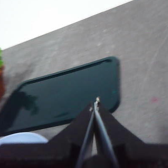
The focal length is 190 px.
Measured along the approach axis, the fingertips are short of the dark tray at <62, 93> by 23.4 cm.
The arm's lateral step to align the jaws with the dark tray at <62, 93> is 6.5 cm left.
